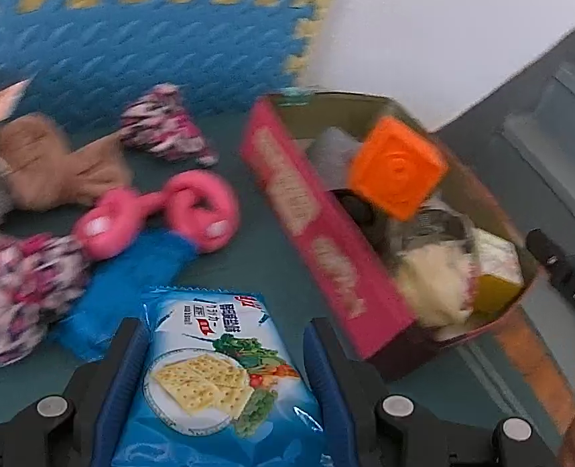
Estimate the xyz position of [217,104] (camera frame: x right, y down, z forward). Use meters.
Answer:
(-0.076, -0.144, 0.443)

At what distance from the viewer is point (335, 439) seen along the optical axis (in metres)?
0.082

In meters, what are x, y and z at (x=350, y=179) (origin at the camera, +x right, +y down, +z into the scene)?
(0.047, -0.040, 0.302)

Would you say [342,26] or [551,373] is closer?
[551,373]

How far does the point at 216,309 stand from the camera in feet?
0.432

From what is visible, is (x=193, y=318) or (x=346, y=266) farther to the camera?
(x=346, y=266)

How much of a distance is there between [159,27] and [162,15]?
0.013 m

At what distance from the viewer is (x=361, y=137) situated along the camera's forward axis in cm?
44.3

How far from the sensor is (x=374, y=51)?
54.2cm

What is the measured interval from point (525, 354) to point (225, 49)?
42.3cm

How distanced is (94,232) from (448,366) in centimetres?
26.5

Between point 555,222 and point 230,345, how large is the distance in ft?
3.384

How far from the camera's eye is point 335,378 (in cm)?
9.0

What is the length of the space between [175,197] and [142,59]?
174 millimetres

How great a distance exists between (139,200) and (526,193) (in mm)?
992

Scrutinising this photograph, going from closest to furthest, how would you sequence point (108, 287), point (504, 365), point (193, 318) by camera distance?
1. point (193, 318)
2. point (108, 287)
3. point (504, 365)

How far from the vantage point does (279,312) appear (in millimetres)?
270

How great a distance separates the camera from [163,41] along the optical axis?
351mm

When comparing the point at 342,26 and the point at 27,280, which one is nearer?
the point at 27,280

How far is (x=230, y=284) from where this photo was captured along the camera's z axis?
271 mm

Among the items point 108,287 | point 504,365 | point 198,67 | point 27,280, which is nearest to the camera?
point 27,280

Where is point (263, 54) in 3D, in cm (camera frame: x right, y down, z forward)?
(-2.3, -19.8, 42.7)

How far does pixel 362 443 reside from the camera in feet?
0.238
